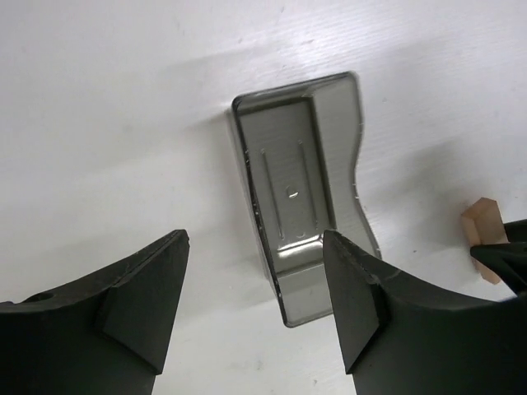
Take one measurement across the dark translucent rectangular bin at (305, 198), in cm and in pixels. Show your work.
Physical span ≈ 9.5 cm
Edge pixels: (252, 214), (357, 191)
Span in the image = √((357 - 252)² + (214 - 191)²) = 107 px
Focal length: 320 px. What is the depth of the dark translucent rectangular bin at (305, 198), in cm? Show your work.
Depth = focal length × physical span / span in the image = 320 × 9.5 / 107 = 28.4 cm
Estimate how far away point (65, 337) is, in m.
0.061
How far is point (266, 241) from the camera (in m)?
0.276
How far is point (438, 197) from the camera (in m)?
0.306
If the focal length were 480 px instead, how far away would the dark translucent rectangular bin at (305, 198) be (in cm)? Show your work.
Depth = focal length × physical span / span in the image = 480 × 9.5 / 107 = 42.6 cm
